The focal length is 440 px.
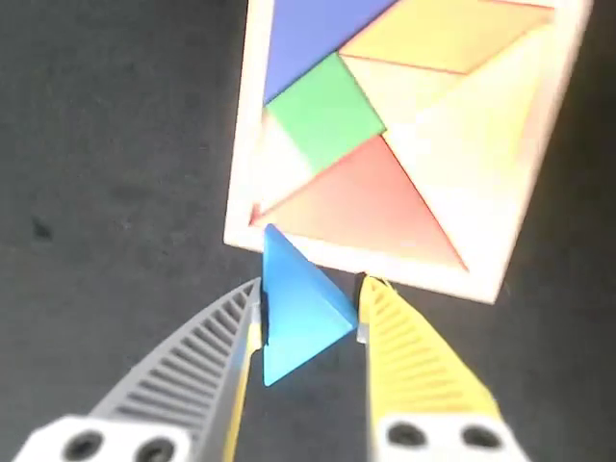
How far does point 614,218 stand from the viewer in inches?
6.67

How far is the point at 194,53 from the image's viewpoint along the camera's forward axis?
0.18 meters

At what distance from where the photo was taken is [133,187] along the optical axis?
0.668 feet

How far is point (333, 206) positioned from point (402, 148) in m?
0.04

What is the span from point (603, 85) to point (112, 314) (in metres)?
0.24

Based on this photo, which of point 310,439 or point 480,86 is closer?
point 480,86

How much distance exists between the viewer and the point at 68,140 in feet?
0.66

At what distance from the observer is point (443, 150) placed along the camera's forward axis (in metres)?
0.17

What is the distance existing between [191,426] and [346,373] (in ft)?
0.48

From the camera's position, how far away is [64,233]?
21.7cm

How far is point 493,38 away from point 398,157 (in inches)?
2.03

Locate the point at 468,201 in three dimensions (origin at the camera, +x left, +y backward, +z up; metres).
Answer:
(-0.068, -0.175, 0.010)

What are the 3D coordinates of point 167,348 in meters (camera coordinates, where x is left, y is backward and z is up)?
(0.028, -0.094, -0.026)

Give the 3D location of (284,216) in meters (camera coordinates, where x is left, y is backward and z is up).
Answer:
(0.006, -0.191, 0.004)

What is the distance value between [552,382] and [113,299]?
0.21 metres

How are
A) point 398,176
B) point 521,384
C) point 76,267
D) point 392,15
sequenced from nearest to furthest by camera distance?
point 392,15, point 398,176, point 521,384, point 76,267

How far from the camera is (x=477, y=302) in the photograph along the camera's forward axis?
0.19m

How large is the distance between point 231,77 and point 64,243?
4.69 inches

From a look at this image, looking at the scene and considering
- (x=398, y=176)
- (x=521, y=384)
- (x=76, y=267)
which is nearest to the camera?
(x=398, y=176)

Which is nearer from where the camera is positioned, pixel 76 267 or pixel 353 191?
pixel 353 191

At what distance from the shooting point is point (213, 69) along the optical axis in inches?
7.15

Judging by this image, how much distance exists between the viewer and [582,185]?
16.8 cm
